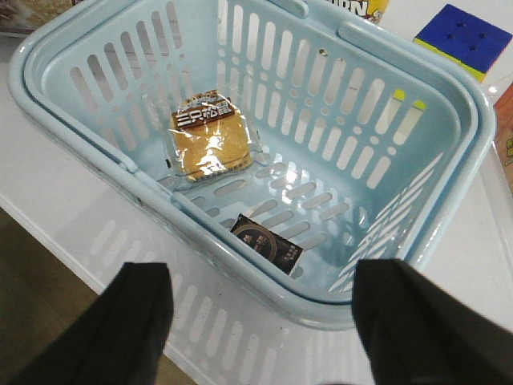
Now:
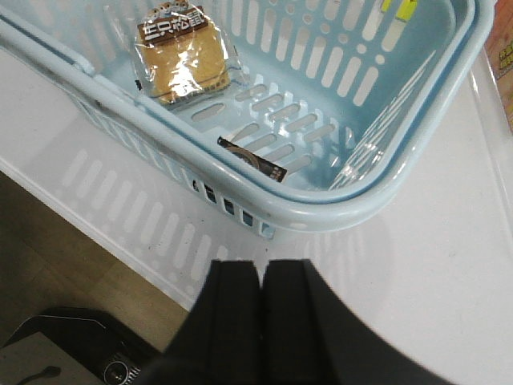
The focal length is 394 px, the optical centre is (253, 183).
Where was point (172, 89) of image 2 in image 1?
[199, 169]
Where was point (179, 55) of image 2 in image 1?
[207, 139]
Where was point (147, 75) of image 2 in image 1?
[176, 156]
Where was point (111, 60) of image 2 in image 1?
[144, 139]
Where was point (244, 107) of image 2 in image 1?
[264, 184]
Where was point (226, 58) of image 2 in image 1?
[249, 142]
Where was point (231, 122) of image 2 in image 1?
[250, 198]
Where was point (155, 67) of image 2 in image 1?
[184, 150]
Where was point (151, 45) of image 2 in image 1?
[182, 130]
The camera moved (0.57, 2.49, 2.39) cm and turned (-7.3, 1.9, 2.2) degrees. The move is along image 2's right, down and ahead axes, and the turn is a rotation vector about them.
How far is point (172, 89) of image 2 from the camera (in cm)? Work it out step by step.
In image 1: (199, 169)
Lens distortion: small
With the camera's turn undone = (199, 169) rotated by (7.3, -1.9, -2.2) degrees = (183, 120)
Shift in y = 120 − 89 = 31 px
Pixels from centre = 120 − 183 = -63 px
Depth = (focal length × move down − pixels from centre × move ahead) ÷ shift = (394 × 2.49 − (-63) × 2.39) ÷ 31 = (981.06 − (-150.57)) ÷ 31 = 1131.63 ÷ 31 = 36.5 cm
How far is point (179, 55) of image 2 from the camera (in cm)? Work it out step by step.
In image 1: (207, 139)
Lens distortion: small
With the camera's turn undone = (207, 139) rotated by (7.3, -1.9, -2.2) degrees = (190, 89)
Shift in y = 89 − 55 = 34 px
Pixels from centre = 89 − 183 = -94 px
Depth = (focal length × move down − pixels from centre × move ahead) ÷ shift = (394 × 2.49 − (-94) × 2.39) ÷ 34 = (981.06 − (-224.66)) ÷ 34 = 1205.72 ÷ 34 = 35.5 cm
